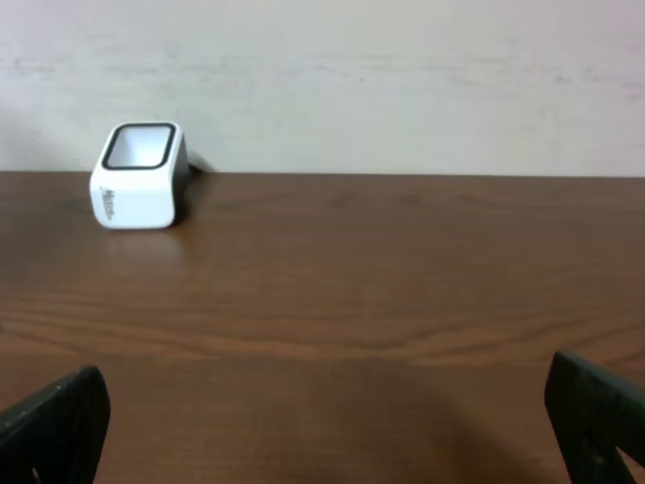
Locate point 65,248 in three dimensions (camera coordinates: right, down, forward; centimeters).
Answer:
(-26.7, 0.6, 44.6)

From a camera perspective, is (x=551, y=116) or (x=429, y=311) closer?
(x=429, y=311)

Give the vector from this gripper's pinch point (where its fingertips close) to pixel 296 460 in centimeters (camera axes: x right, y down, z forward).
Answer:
(-1.4, 9.2, 15.7)

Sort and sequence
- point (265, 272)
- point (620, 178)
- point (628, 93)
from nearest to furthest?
point (265, 272), point (628, 93), point (620, 178)

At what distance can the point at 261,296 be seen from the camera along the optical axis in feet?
1.252

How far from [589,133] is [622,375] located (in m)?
0.391

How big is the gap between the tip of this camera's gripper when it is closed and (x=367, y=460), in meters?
0.184

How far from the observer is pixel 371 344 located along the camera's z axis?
13.01 inches

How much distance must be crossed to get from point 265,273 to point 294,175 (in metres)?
0.235

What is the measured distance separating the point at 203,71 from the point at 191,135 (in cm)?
8.7

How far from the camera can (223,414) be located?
278 mm

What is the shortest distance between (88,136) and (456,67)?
0.498m

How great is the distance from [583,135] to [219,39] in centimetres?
48.8

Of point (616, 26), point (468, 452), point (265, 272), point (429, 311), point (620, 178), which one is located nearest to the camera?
point (468, 452)

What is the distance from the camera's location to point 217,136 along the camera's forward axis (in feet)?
1.939

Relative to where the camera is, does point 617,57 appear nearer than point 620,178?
Yes

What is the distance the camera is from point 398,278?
40.4 centimetres

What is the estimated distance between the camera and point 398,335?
0.341 meters

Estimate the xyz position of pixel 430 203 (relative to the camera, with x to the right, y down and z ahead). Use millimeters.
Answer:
(132, -47, 536)

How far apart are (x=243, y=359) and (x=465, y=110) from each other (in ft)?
1.417

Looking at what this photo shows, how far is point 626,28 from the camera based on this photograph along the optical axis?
51.6 centimetres

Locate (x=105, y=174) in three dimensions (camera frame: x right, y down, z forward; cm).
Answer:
(-22.8, -7.1, 45.3)

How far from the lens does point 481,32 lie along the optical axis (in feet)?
1.706

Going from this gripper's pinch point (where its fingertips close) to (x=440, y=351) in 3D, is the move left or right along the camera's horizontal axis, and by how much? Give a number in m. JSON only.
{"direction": "right", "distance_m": 0.089}

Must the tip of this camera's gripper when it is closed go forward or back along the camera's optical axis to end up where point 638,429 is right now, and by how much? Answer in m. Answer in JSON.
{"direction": "back", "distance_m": 0.024}

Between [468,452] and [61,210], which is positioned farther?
[61,210]

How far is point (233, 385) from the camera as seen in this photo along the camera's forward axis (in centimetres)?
29.8
